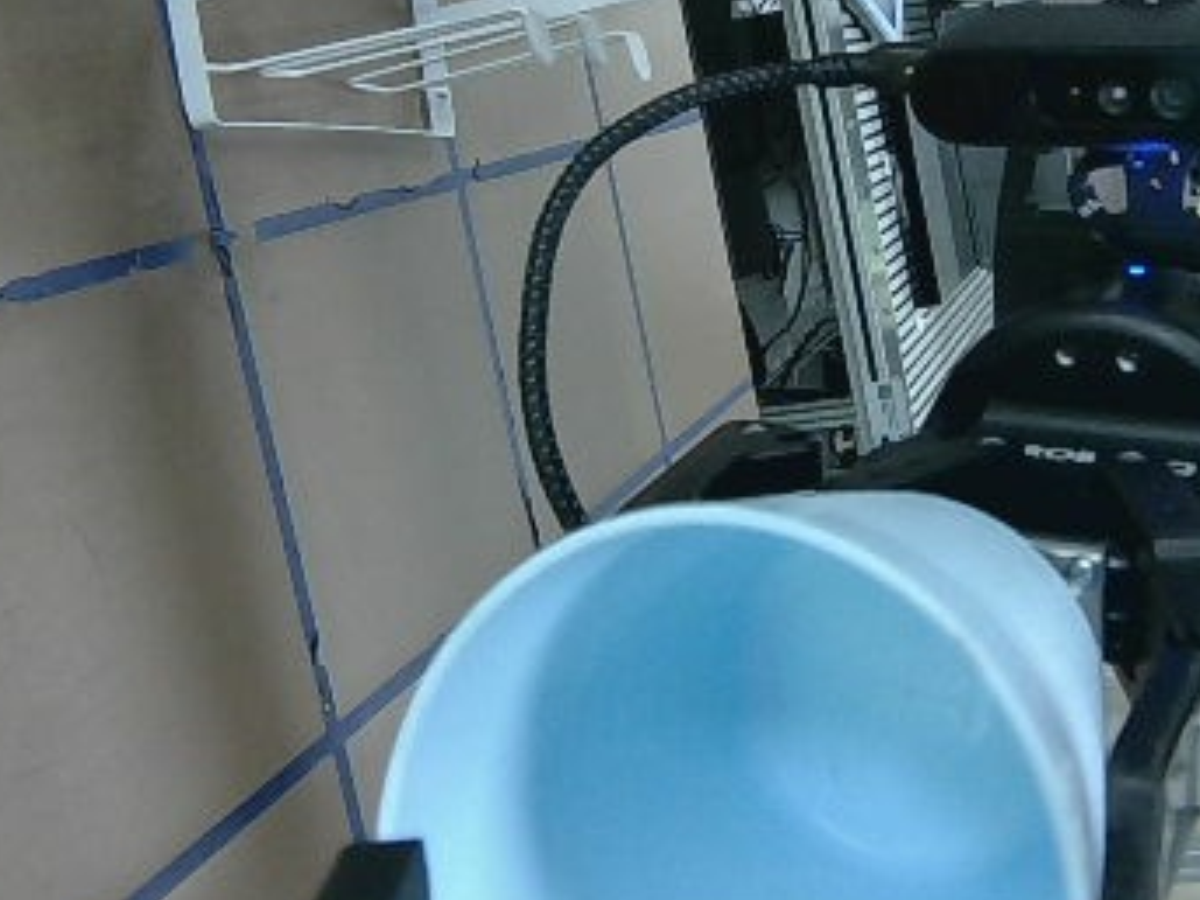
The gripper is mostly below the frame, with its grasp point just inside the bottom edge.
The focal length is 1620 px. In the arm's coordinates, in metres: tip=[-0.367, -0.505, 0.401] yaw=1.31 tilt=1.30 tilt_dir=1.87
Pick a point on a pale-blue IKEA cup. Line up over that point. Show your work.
Pale-blue IKEA cup: pixel (743, 782)
Where the gripper would land: left of the picture
Offset right in the picture ≈ 0.053 m
Offset up in the picture ≈ 0.015 m
Picture right, in the arm's axes = (cos(yaw), sin(yaw)) = (cos(1.31), sin(1.31)) = (0.258, 0.966)
Picture up, in the arm's axes = (-sin(yaw), cos(yaw)) = (-0.966, 0.258)
Move = offset right × picture right + offset up × picture up = 0.053 × (0.258, 0.966) + 0.015 × (-0.966, 0.258) = (-0.001, 0.055) m
Goal = tip + move = (-0.367, -0.505) + (-0.001, 0.055) = (-0.368, -0.450) m
Length of the move = √((-0.001)² + 0.055²) = 0.055 m
Lined up before moving (within 0.02 m)? 0.055 ≥ 0.02, so no
